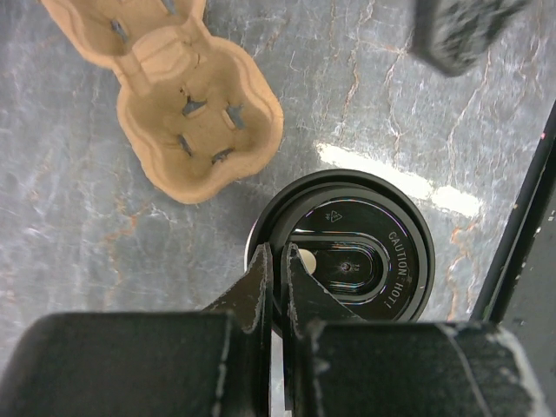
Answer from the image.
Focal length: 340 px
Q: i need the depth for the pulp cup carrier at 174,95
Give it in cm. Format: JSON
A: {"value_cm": 25.7}
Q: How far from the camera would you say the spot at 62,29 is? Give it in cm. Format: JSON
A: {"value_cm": 23.2}
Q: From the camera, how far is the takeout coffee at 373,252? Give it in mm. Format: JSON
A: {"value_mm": 147}
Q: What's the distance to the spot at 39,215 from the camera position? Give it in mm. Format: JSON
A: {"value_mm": 278}
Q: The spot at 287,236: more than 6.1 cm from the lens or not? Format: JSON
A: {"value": true}
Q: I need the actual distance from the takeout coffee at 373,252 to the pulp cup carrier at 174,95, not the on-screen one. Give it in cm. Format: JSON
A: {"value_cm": 19.5}
